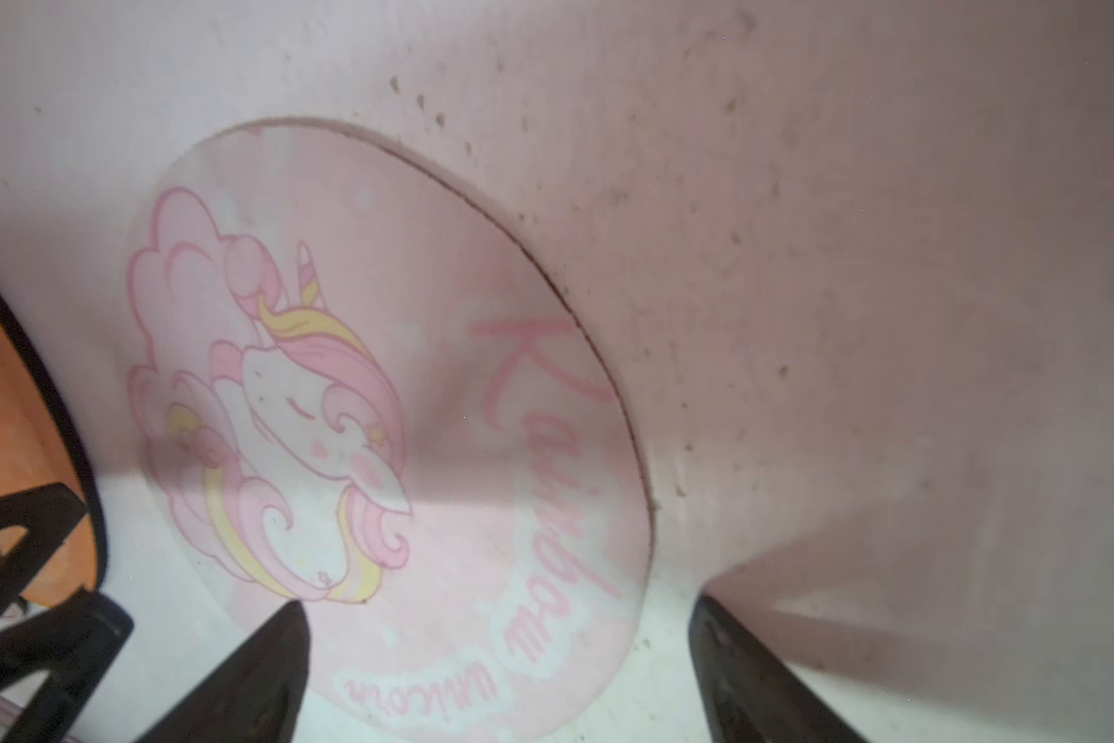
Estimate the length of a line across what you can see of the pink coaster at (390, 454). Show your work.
Real span ≈ 17.5 cm
Edge pixels: (183, 157), (576, 716)
Span in pixels = √((576 − 183)² + (716 − 157)²) = 683 px
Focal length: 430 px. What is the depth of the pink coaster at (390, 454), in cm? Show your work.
Distance from the camera = focal length × real span / span in pixels = 430 × 17.5 / 683 = 11.0 cm
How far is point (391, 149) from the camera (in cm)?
8.9
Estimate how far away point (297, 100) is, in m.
0.09
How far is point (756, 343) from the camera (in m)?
0.07
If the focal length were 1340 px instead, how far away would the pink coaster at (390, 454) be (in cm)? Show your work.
Distance from the camera = focal length × real span / span in pixels = 1340 × 17.5 / 683 = 34.3 cm
